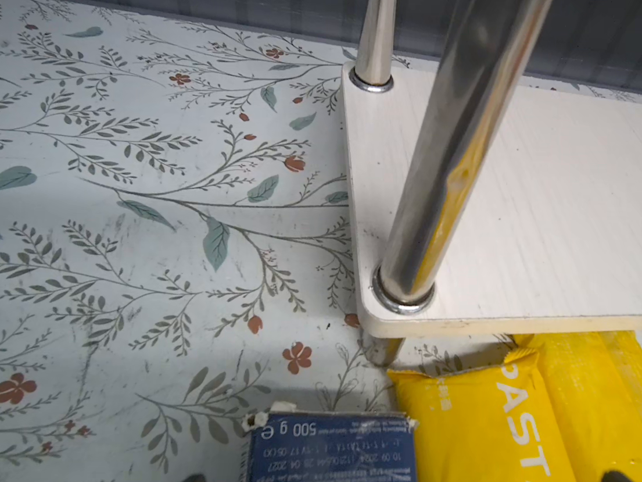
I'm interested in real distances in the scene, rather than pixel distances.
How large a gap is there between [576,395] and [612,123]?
210 millimetres

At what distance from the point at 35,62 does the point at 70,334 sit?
0.763 ft

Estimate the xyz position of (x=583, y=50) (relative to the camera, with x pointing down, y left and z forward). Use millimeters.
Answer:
(-231, -336, 460)

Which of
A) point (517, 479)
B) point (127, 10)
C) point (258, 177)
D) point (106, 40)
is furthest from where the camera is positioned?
point (127, 10)

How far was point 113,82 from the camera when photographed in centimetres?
35.5

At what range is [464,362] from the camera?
0.224 m

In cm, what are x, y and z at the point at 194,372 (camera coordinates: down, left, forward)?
(6.5, 6.3, 21.8)

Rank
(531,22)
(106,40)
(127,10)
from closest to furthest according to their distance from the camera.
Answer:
1. (531,22)
2. (106,40)
3. (127,10)

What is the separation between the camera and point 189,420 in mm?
203

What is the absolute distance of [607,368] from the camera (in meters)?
0.192

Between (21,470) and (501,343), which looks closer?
(21,470)

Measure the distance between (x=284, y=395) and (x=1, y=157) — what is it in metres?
0.234

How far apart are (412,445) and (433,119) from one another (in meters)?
0.130

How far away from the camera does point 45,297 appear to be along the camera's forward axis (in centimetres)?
24.1

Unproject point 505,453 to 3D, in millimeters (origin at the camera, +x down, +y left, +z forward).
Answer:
(94, -87, 165)

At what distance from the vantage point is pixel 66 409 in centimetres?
20.6

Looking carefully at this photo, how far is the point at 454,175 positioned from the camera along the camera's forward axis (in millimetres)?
115

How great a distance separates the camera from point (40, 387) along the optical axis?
212 millimetres

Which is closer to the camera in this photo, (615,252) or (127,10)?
(615,252)

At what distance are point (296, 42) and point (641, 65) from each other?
1.484 ft

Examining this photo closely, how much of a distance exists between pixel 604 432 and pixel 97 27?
48.1cm

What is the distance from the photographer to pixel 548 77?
0.482 metres

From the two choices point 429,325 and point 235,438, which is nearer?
point 429,325
